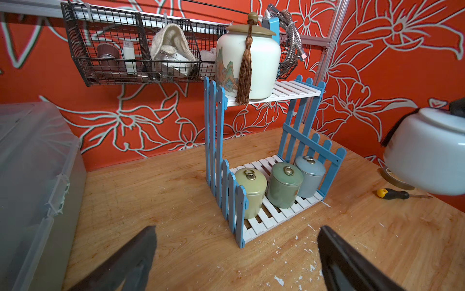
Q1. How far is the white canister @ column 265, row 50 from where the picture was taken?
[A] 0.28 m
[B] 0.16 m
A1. A

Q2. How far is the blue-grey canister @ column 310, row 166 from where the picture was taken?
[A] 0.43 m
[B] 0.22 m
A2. A

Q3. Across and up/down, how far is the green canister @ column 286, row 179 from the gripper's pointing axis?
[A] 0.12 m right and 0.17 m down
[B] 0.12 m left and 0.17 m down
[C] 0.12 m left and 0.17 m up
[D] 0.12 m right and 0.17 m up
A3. A

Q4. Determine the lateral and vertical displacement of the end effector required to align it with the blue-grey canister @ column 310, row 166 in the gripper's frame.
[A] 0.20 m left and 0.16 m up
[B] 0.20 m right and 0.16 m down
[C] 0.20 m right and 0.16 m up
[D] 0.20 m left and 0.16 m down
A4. B

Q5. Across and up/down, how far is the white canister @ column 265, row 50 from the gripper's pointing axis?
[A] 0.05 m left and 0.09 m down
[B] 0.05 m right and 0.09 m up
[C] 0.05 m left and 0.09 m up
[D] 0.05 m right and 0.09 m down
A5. B

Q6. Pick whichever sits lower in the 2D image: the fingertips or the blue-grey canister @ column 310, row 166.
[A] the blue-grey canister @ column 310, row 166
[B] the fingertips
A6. B

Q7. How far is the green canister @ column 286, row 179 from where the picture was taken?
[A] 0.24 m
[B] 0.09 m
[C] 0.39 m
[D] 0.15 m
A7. C

